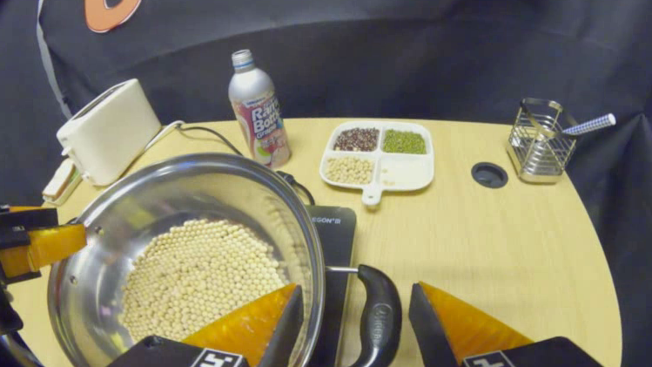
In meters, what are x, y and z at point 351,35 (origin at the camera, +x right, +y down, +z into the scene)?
(0.042, -0.331, 0.488)

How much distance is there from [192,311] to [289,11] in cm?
58.1

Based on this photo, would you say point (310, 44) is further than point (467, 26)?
Yes

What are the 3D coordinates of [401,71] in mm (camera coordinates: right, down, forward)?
(150, -262, 524)

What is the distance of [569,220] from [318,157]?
386mm

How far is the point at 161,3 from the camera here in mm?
472

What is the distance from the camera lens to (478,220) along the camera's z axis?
0.30m

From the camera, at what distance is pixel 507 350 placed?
0.06m

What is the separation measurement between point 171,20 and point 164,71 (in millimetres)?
165

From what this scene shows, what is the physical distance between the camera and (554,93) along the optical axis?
43.6cm

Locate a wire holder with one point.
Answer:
(537, 141)

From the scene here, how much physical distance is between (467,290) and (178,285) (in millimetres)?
278

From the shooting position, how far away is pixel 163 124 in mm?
772

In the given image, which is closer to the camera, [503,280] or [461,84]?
[503,280]

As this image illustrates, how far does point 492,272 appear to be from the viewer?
0.804 feet

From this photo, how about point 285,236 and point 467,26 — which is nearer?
point 285,236

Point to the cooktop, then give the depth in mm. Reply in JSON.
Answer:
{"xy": [339, 236], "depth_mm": 259}

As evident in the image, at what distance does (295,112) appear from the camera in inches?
26.15

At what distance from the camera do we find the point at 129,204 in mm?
248

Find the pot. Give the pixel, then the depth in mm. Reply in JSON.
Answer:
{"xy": [144, 210], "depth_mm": 259}
